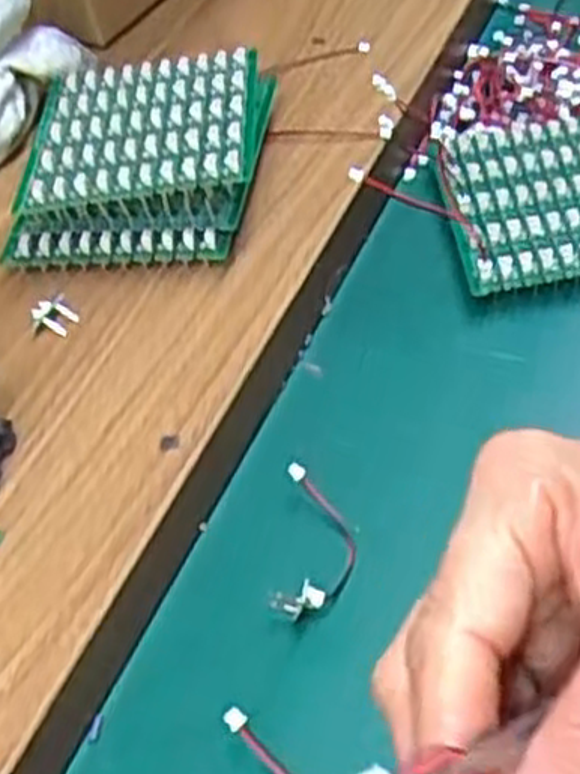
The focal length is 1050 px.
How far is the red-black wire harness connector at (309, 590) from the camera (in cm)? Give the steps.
Opposite edges: (307, 469), (288, 620)
True size ≈ 4.5 cm
Apparent size = √((307 - 288)² + (620 - 469)²) = 152 px
Depth = focal length · true size / apparent size = 1050 · 4.5 / 152 = 31.1 cm
